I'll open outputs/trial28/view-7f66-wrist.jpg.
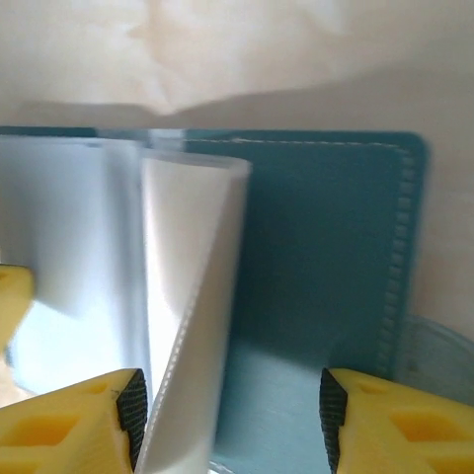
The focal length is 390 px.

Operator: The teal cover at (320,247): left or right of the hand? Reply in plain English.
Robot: The teal cover at (320,247)? right.
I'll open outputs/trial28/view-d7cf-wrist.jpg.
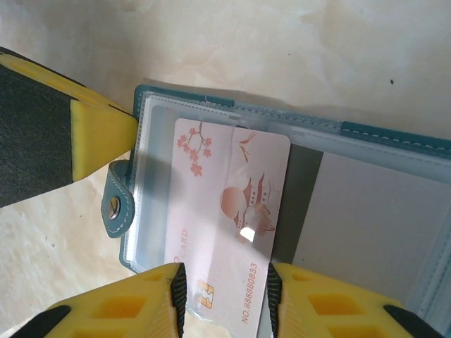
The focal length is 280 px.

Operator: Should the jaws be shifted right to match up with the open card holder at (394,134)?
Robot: Yes.
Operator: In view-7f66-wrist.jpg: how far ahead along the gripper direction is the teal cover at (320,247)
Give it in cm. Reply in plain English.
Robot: Approx. 1.3 cm.
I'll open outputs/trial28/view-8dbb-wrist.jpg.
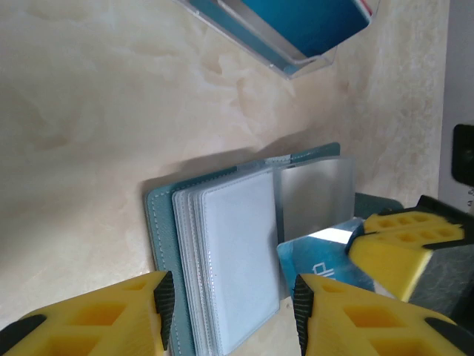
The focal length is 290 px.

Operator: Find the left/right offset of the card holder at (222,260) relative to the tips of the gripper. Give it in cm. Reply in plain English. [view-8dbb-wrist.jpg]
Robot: Just about 0.6 cm left.
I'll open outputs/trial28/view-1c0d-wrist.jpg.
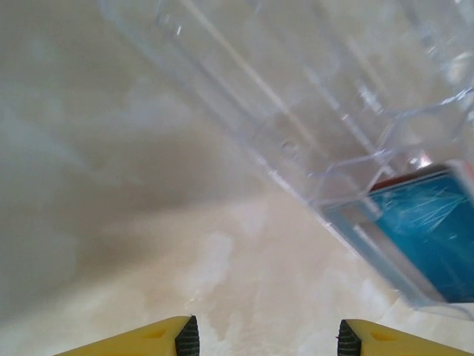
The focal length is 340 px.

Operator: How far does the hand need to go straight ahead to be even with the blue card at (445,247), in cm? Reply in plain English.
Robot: The blue card at (445,247) is 4.6 cm ahead.
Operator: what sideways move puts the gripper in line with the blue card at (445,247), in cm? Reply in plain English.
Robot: Probably 7.0 cm right.
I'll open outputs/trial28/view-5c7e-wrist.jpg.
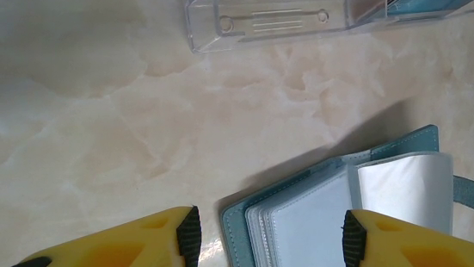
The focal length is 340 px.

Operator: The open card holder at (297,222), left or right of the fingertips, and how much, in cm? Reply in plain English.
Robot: 1.3 cm right, more or less.
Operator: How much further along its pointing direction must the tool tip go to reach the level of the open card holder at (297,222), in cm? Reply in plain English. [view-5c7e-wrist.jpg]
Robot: Around 6.2 cm to go.
